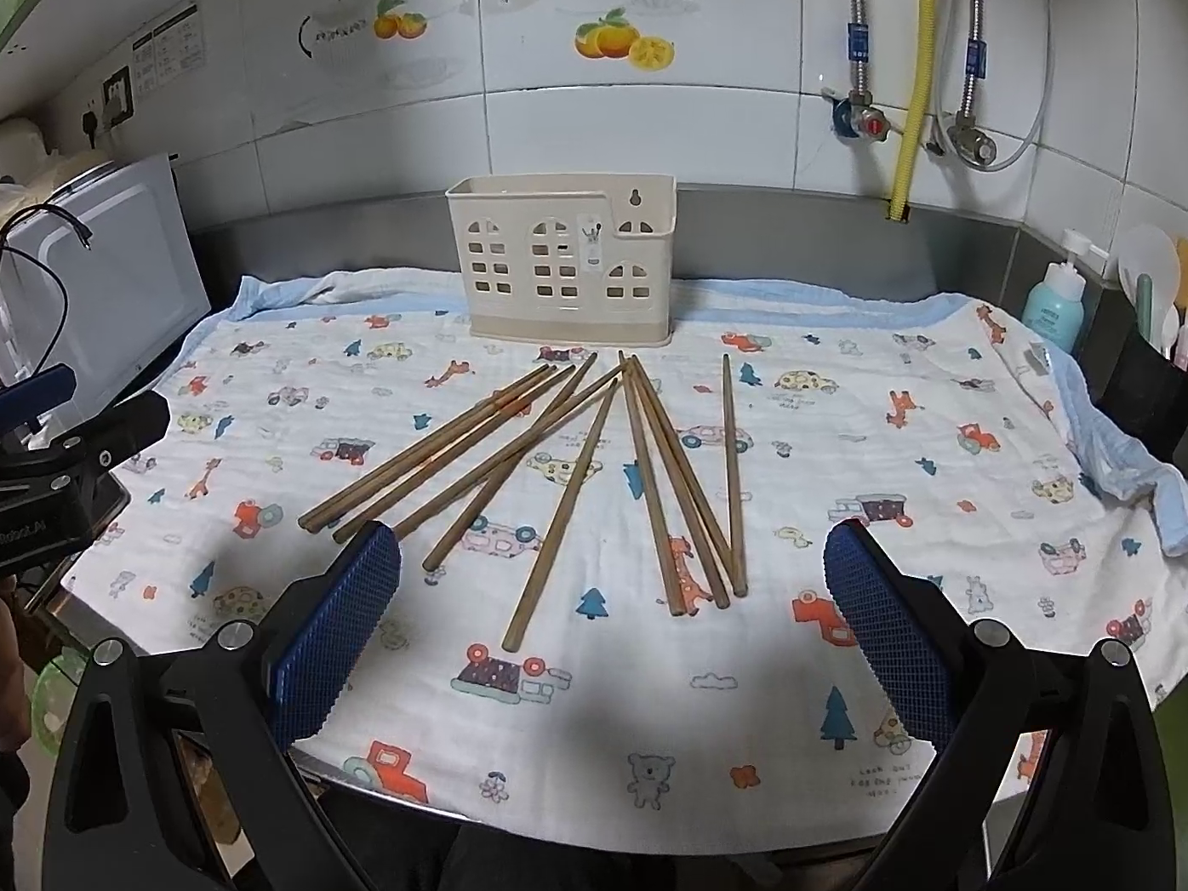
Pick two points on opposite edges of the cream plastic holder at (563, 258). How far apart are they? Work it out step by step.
True size ≈ 15.5 cm
Edges: (561, 174), (561, 343)
Apparent size = 343 - 174 = 169 px
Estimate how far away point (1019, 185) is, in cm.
46.4
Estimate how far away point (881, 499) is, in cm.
30.5
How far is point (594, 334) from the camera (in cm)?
46.8
